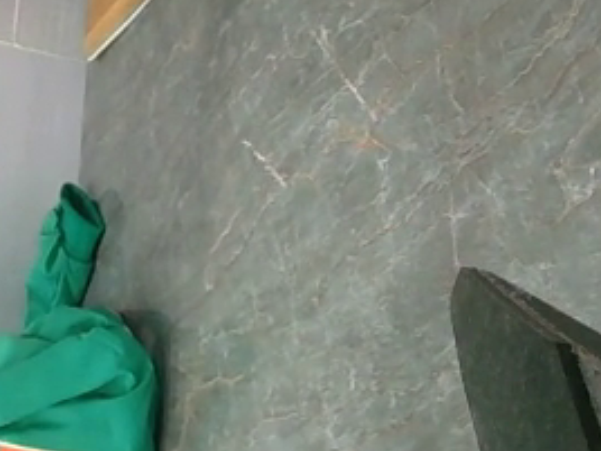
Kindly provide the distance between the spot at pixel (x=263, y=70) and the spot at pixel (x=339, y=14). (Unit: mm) Approximately 84 mm.
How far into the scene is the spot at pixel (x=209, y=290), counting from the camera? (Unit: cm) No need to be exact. 59 cm, roughly.
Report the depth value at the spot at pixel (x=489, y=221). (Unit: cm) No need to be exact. Approximately 37 cm.
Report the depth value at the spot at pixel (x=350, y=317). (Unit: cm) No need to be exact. Roughly 45 cm from the viewpoint.
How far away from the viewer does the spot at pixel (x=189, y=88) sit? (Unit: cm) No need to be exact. 65 cm from the camera.
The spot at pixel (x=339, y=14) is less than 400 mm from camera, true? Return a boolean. false
